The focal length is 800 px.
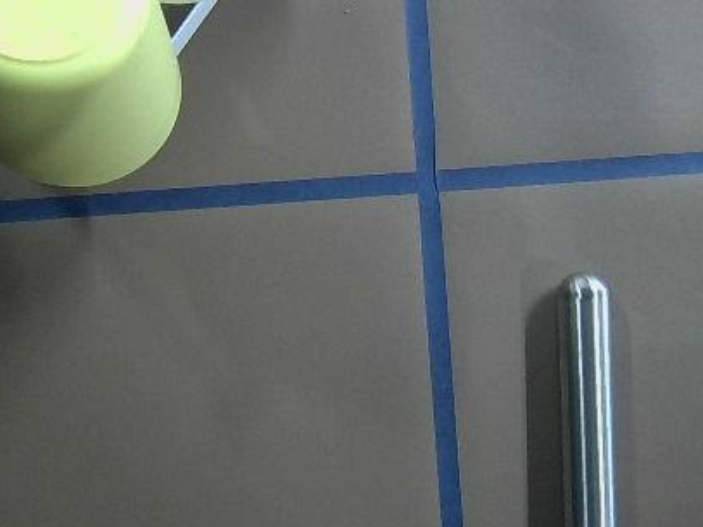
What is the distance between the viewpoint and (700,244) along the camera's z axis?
14.21 inches

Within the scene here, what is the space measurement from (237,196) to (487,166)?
11.3cm

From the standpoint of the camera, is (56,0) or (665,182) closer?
(56,0)

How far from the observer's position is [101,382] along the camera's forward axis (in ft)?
1.182

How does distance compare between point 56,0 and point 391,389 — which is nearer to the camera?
point 56,0

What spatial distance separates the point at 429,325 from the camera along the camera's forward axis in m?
0.360

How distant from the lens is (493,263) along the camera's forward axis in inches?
14.22

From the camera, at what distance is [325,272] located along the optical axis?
1.187 feet

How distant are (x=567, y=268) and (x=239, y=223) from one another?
149 millimetres

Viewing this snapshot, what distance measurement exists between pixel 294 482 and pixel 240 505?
0.086ft

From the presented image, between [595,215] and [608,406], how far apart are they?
86mm

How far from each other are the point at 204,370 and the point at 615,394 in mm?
186

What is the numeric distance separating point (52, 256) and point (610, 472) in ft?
0.864

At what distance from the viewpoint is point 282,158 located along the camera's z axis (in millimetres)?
364

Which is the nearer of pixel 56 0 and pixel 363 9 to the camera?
pixel 56 0

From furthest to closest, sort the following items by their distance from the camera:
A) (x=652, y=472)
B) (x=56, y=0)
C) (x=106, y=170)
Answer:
(x=652, y=472) > (x=106, y=170) > (x=56, y=0)

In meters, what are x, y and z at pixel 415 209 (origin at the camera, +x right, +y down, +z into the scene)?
(0.029, -0.024, 0.362)

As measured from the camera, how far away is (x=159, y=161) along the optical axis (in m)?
0.364

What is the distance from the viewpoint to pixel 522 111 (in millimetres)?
364

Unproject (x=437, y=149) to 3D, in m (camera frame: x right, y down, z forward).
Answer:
(0.039, -0.051, 0.363)

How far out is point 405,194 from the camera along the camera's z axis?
363 millimetres

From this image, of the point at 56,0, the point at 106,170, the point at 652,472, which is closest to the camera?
the point at 56,0

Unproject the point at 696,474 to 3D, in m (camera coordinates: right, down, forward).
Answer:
(0.157, 0.096, 0.357)
